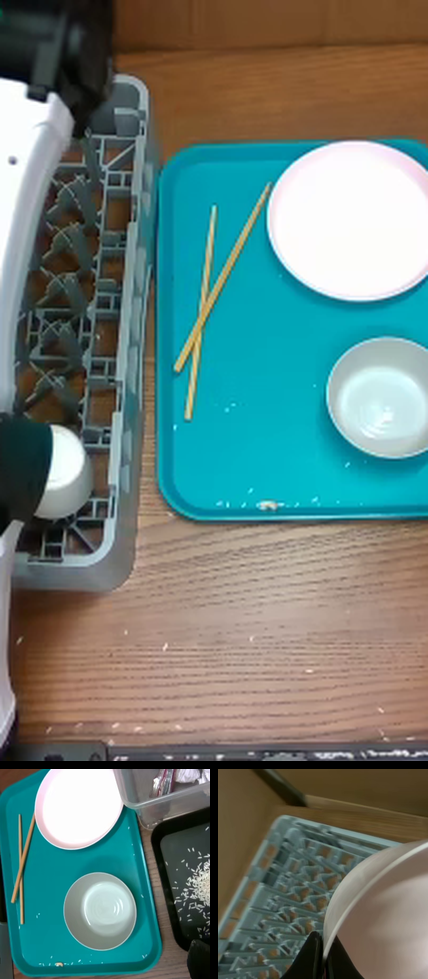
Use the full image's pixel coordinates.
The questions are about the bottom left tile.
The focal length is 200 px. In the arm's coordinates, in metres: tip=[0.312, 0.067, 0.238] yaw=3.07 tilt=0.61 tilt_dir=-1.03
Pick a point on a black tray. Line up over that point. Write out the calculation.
Black tray: at (173, 878)
Spot straight below the gripper: (148, 908)
Error right in the picture ≈ 0.037 m
Error up in the picture ≈ 0.048 m
Picture right, in the arm's axes = (cos(yaw), sin(yaw)) = (cos(3.07), sin(3.07)) = (-0.997, 0.072)
Picture up, in the arm's axes = (-sin(yaw), cos(yaw)) = (-0.072, -0.997)
Move = error right × picture right + error up × picture up = 0.037 × (-0.997, 0.072) + 0.048 × (-0.072, -0.997) = (-0.040, -0.045) m
Goal = tip + move = (0.312, 0.067) + (-0.040, -0.045) = (0.272, 0.022) m
Distance to move = √((-0.040)² + (-0.045)²) = 0.060 m
Lined up before moving (within 0.02 m)? 0.060 ≥ 0.02, so no
